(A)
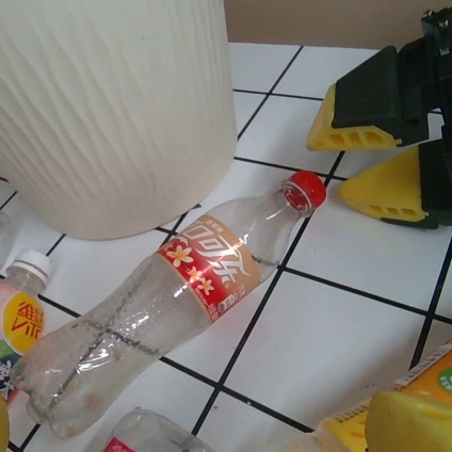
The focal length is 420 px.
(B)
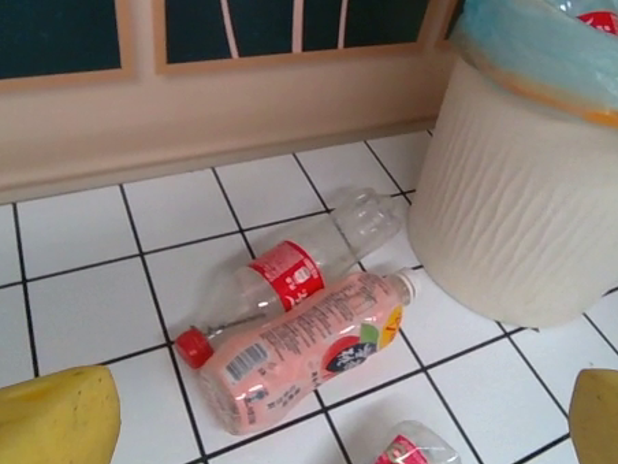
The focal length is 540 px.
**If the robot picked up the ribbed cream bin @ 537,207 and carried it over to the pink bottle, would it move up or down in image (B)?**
down

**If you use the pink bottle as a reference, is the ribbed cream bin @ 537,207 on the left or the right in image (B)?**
right

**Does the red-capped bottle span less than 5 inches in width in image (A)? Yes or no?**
Yes

